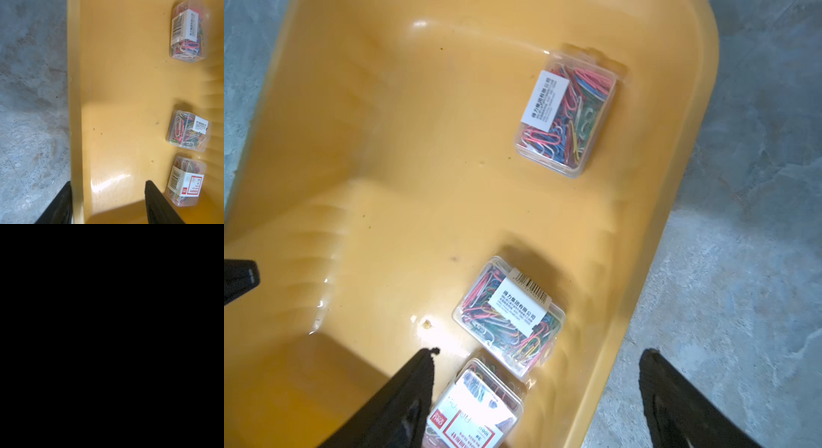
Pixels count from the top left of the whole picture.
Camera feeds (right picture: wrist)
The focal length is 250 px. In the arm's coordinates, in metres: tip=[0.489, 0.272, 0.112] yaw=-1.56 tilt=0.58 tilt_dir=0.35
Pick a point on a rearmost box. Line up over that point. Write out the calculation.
Rearmost box: at (477, 402)
Where the gripper would land: (560, 307)
Offset right in the picture: about -0.061 m
Offset up in the picture: about -0.067 m
Picture right, in the arm's axes = (cos(yaw), sin(yaw)) = (cos(-1.56), sin(-1.56)) = (0.011, -1.000)
Picture up, in the arm's axes = (-sin(yaw), cos(yaw)) = (1.000, 0.011)
Move = offset right * picture right + offset up * picture up = -0.061 * (0.011, -1.000) + (-0.067) * (1.000, 0.011) = (-0.068, 0.060) m
Goal = tip + move = (0.489, 0.272) + (-0.068, 0.060) = (0.421, 0.332) m
Length of the move = sqrt((-0.068)^2 + 0.060^2) = 0.091 m
Lined up to begin with (within 0.02 m)? 0.091 >= 0.02, so no
